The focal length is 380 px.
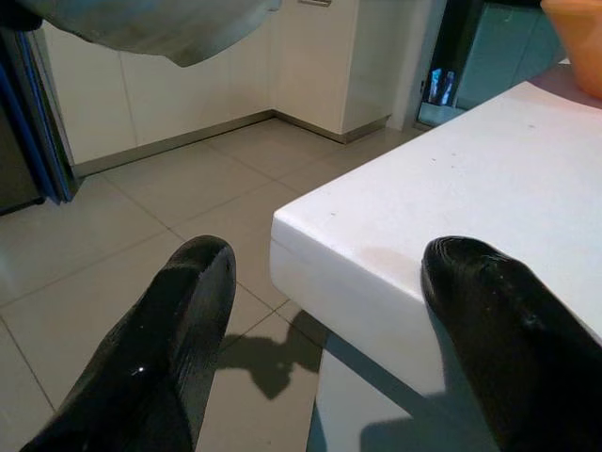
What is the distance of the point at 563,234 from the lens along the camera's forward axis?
0.14 m

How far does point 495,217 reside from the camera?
152 mm

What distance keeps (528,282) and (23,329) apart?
1.27 m

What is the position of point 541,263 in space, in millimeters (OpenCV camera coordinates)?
(82, 14, 127)

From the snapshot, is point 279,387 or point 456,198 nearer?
point 456,198

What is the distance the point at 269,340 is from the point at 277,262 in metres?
0.91

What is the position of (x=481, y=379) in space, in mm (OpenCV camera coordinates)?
(38, 32, 78)

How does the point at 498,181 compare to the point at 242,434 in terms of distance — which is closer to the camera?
the point at 498,181

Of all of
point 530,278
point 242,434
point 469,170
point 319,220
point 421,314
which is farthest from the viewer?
point 242,434

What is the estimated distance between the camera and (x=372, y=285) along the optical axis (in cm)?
12.2

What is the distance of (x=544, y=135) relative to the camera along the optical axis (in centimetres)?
24.3

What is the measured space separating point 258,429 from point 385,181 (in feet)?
2.70

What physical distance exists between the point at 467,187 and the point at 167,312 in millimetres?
149

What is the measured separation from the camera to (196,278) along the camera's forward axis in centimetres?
7.6

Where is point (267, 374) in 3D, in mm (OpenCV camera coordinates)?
(-73, 376, 944)

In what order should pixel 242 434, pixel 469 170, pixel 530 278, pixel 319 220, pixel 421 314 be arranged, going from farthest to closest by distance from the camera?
pixel 242 434 > pixel 469 170 > pixel 319 220 > pixel 421 314 > pixel 530 278

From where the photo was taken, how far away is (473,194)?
6.60 inches

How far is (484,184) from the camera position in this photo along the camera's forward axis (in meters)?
0.18

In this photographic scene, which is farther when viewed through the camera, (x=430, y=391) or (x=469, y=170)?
(x=469, y=170)

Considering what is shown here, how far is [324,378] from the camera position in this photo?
20.3 centimetres

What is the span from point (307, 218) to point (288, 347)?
3.025 ft

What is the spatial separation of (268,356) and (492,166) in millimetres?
888

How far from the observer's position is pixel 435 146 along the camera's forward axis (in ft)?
0.71
